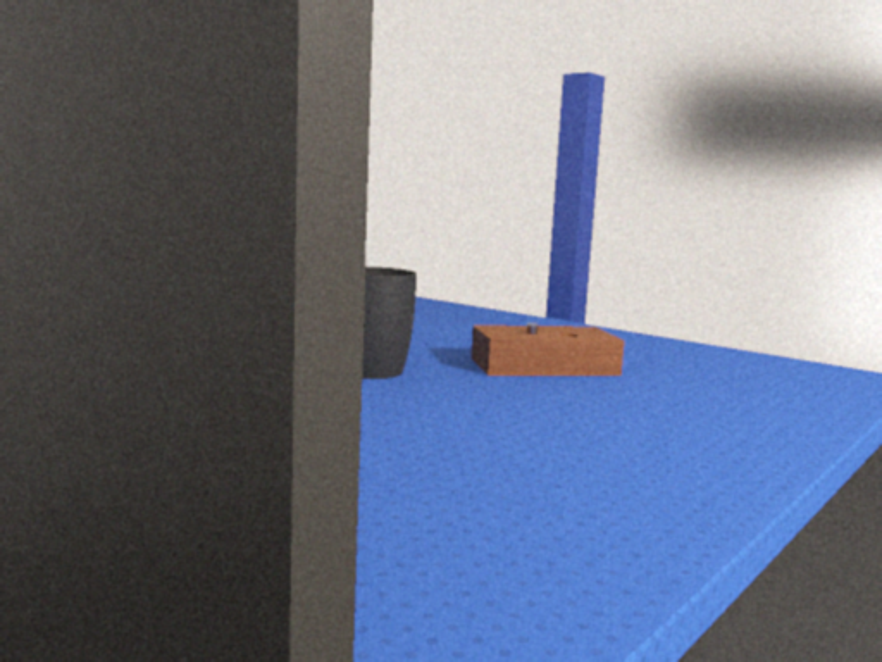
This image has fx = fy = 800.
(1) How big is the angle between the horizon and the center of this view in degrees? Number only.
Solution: 10
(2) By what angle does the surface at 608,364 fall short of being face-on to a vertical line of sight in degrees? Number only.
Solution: 90
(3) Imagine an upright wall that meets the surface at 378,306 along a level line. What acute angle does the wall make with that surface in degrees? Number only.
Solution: 2
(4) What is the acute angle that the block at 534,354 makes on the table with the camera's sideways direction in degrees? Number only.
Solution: 11
